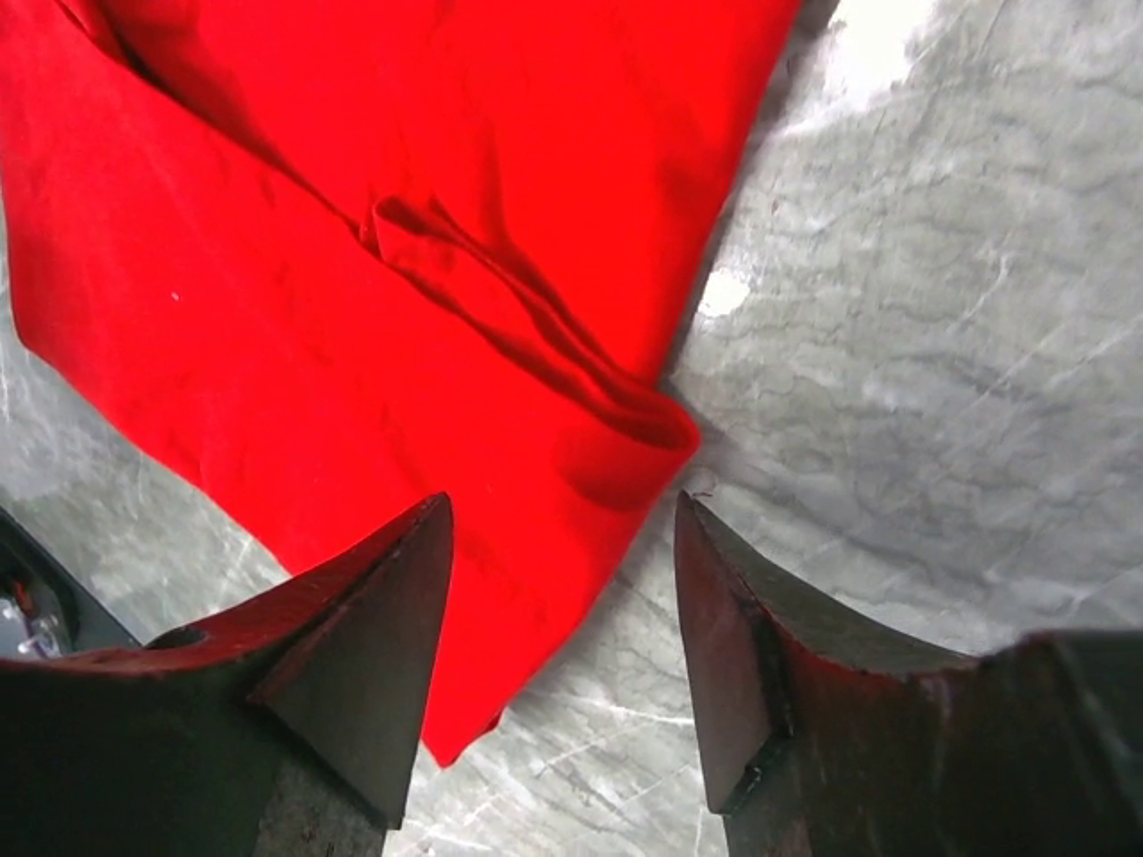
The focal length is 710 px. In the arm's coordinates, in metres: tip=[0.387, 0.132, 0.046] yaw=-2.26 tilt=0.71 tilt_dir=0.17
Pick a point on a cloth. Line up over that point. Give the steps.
Cloth: at (359, 254)
Where the gripper would land: (596, 484)
Offset right in the picture ≈ -0.076 m
Offset up in the picture ≈ 0.044 m
Picture right, in the arm's axes = (cos(yaw), sin(yaw)) = (cos(-2.26), sin(-2.26)) = (-0.636, -0.772)
Picture up, in the arm's axes = (-sin(yaw), cos(yaw)) = (0.772, -0.636)
Move = offset right × picture right + offset up × picture up = -0.076 × (-0.636, -0.772) + 0.044 × (0.772, -0.636) = (0.082, 0.031) m
Goal = tip + move = (0.387, 0.132) + (0.082, 0.031) = (0.469, 0.163) m
Distance to move = √(0.082² + 0.031²) = 0.088 m
Lined up before the move (within 0.02 m)? 0.088 ≥ 0.02, so no
